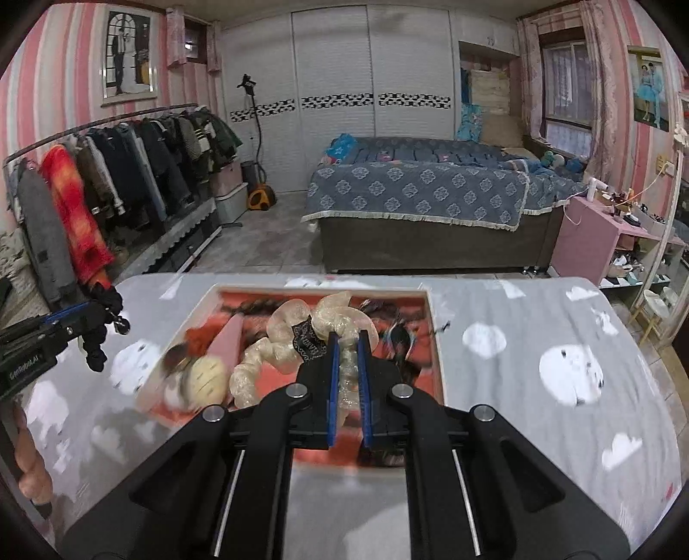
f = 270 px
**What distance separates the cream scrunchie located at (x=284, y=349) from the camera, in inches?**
The cream scrunchie located at (x=284, y=349) has a depth from the camera of 5.7 inches.

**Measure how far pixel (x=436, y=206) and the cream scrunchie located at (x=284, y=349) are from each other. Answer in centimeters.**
Between pixel (x=436, y=206) and the cream scrunchie located at (x=284, y=349), the distance is 142.4 centimeters.

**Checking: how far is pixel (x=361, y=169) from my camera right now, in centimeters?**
The z-distance from the camera to pixel (x=361, y=169) is 133.1 centimeters.

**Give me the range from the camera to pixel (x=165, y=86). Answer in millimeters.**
Pixel (x=165, y=86) lies at roughly 1677 millimeters from the camera.

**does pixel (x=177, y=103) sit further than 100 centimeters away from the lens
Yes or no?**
yes

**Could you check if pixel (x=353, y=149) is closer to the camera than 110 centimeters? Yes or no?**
no

